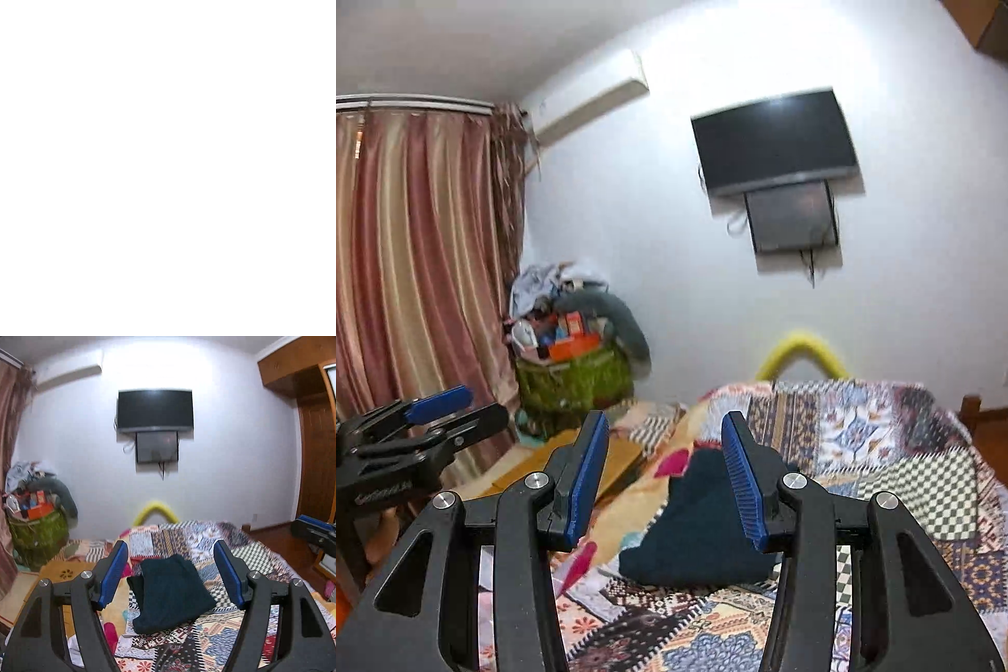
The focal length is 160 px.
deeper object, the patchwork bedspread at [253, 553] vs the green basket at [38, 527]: green basket
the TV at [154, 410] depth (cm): 129.4
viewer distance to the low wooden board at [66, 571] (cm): 63.5
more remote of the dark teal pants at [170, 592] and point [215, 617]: dark teal pants at [170, 592]
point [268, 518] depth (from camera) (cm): 190.2
